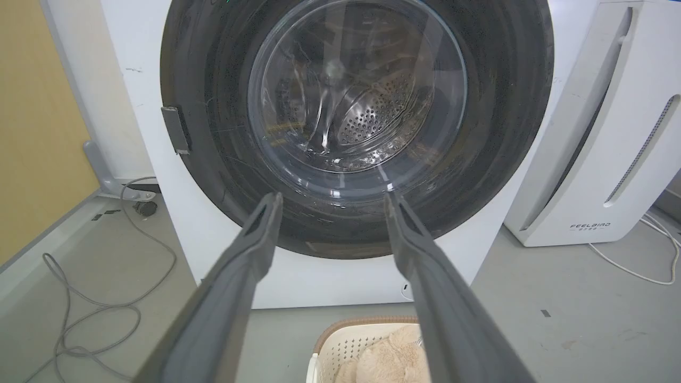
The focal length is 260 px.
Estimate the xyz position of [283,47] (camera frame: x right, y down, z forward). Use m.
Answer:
(-0.071, -0.182, 0.343)

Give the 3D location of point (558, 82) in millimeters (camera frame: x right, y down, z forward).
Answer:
(317, -145, 358)

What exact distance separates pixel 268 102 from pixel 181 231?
28.1cm

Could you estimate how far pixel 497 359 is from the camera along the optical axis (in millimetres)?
48

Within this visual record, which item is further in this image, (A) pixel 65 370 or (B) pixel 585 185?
(B) pixel 585 185

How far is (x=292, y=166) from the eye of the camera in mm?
437

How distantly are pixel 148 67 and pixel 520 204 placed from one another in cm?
99.5

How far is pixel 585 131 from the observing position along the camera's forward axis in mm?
616

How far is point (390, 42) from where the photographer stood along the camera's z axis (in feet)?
1.175

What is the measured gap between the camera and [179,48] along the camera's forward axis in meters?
0.289

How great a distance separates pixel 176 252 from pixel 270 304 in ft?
1.258

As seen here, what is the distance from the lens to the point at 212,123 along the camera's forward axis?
0.343 meters

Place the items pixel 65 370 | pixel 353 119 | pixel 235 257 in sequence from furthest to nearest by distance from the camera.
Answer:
pixel 65 370, pixel 353 119, pixel 235 257

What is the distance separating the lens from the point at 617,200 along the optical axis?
712 millimetres

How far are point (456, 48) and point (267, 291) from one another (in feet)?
1.844

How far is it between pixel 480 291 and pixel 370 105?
0.600 meters

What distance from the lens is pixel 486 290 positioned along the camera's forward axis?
0.696 meters

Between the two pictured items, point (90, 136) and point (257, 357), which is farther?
point (90, 136)

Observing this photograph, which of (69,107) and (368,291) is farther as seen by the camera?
(69,107)

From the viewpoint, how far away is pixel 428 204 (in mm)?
431

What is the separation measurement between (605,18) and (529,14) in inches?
18.63

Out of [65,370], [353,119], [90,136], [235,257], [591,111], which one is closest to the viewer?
[235,257]

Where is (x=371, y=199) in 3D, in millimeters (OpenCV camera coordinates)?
(59, 28, 452)
